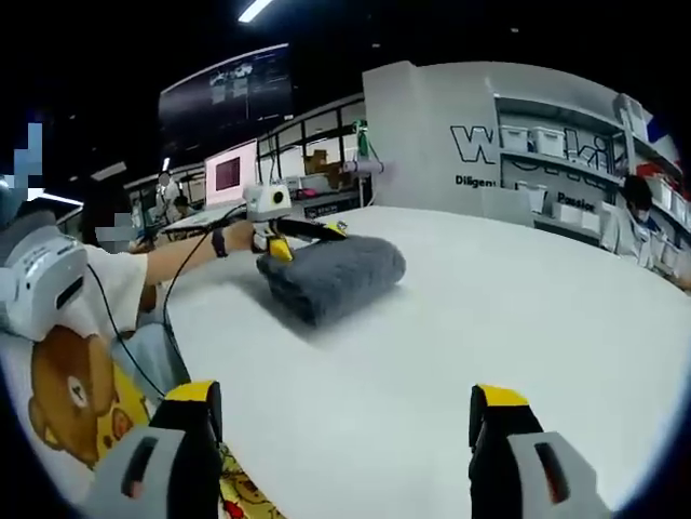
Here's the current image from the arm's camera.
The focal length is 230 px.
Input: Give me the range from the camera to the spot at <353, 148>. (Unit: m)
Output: The depth is 3.467 meters.
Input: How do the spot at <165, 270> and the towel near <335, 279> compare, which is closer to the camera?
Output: It's the towel near <335, 279>.
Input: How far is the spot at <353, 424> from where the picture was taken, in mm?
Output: I'd estimate 163 millimeters.
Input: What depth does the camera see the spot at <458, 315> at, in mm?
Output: Maybe 291 millimeters.
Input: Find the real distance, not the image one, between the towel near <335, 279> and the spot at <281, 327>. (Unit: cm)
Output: That's roughly 10.2 centimeters.
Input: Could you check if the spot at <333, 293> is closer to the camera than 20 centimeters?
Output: No.
